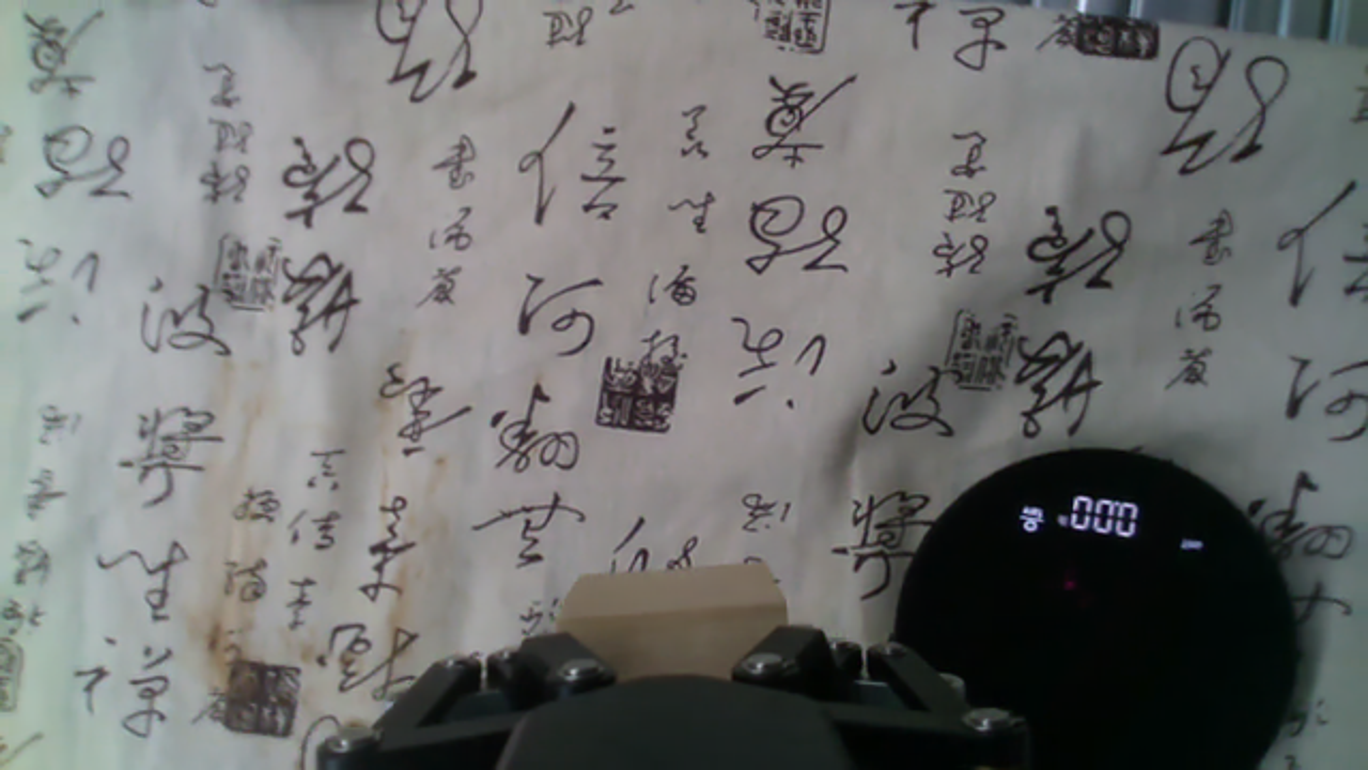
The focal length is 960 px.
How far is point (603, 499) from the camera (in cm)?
39.4
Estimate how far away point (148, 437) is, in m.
0.411
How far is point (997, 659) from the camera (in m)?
0.367
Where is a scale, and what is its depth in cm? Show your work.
Location: (1091, 610)
Opposite edges: (898, 609), (1292, 609)
Apparent size = 1292 − 898 = 394 px
Real size ≈ 14.3 cm
Depth = focal length × real size / apparent size = 960 × 14.3 / 394 = 34.8 cm
